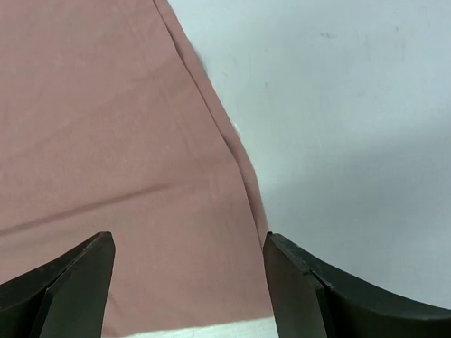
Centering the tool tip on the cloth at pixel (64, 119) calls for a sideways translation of 4.1 in to the left.
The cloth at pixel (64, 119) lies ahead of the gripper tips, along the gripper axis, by 6.2 in.
